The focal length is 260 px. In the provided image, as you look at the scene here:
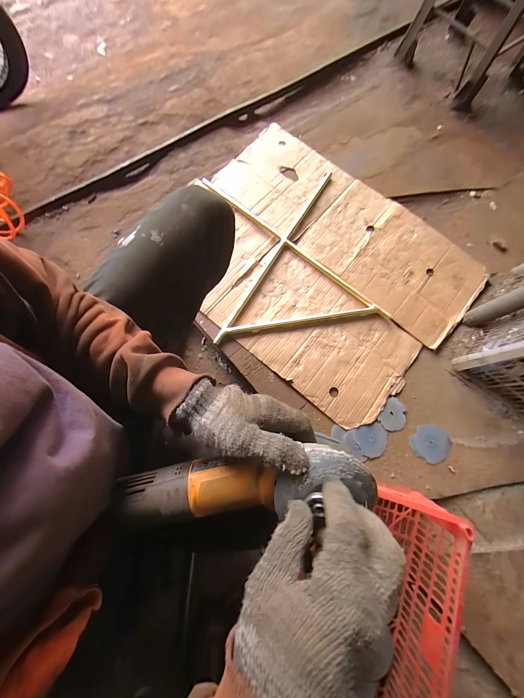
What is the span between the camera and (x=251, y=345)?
0.664 m

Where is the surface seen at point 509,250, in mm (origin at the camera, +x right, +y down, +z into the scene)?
(726, -290, 757)

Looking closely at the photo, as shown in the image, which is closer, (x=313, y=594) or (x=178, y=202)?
(x=313, y=594)

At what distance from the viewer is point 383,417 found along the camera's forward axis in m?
0.645

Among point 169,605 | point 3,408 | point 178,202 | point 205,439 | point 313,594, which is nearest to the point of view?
point 3,408

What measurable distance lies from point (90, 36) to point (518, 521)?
82.63 inches

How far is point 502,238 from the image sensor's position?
76.7 centimetres

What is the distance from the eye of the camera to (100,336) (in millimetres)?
287

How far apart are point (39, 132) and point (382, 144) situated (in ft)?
3.523

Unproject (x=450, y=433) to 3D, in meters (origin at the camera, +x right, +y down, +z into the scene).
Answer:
(0.474, 0.213, 0.649)

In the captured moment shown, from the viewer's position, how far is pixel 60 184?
75.7cm

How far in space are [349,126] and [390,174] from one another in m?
0.202

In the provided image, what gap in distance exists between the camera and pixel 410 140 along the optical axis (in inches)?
33.14

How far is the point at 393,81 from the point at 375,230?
0.581 m

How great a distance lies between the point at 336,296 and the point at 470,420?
0.469 meters

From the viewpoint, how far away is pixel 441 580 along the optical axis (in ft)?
1.551

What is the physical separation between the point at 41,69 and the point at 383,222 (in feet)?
4.537

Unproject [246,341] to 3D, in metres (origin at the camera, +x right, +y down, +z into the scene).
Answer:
(-0.041, -0.020, 0.663)

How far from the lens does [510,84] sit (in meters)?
0.901

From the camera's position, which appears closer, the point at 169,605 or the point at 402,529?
the point at 169,605

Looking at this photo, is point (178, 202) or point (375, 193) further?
point (375, 193)

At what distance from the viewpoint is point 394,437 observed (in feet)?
2.092

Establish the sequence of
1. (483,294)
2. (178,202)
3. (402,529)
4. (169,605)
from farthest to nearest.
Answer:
1. (483,294)
2. (402,529)
3. (169,605)
4. (178,202)
